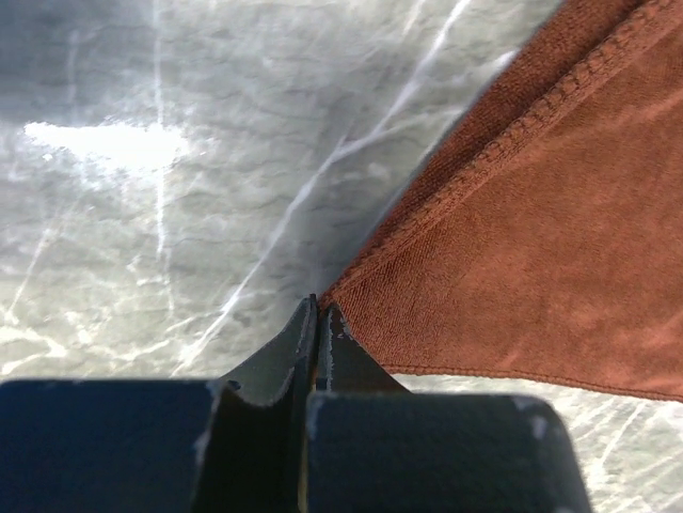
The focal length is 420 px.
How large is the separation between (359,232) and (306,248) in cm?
2.1

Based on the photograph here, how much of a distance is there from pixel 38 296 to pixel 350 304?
113 mm

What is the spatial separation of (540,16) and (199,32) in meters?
0.109

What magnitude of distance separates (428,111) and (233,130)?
6.6 cm

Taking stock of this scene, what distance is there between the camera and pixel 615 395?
9.91 inches

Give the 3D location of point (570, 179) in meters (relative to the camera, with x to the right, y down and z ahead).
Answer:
(0.090, -0.031, 0.161)

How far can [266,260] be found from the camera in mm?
159

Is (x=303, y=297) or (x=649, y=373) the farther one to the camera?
(x=649, y=373)

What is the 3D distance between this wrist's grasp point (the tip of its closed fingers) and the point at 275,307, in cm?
2.9

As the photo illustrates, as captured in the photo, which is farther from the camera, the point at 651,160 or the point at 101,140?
the point at 651,160

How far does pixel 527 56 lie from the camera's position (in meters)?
0.139

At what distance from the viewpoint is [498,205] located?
16.1 centimetres

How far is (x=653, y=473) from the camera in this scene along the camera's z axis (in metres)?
0.312

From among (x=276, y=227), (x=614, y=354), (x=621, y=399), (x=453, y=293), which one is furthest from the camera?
(x=621, y=399)

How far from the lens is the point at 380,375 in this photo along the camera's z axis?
0.083 m

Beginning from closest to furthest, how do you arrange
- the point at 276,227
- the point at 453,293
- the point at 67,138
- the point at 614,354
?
the point at 67,138
the point at 276,227
the point at 453,293
the point at 614,354

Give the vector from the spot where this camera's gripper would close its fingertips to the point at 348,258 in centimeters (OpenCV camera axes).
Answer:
(0.9, -1.8, 1.7)

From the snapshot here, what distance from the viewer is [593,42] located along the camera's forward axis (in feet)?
0.452

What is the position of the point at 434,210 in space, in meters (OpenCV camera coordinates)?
(0.035, -0.018, 0.153)

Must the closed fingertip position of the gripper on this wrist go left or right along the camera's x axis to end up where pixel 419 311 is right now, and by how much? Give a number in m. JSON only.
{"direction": "right", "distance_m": 0.040}

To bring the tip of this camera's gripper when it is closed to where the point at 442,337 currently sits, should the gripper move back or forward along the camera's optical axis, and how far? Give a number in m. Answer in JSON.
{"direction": "forward", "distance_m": 0.036}

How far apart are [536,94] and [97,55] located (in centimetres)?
13.8

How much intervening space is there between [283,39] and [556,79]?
0.092 metres

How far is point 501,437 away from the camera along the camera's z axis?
31 millimetres

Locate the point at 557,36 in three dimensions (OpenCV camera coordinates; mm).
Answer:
(72, -74, 137)

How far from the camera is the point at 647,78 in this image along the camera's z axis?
0.481 feet

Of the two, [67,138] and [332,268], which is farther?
[332,268]
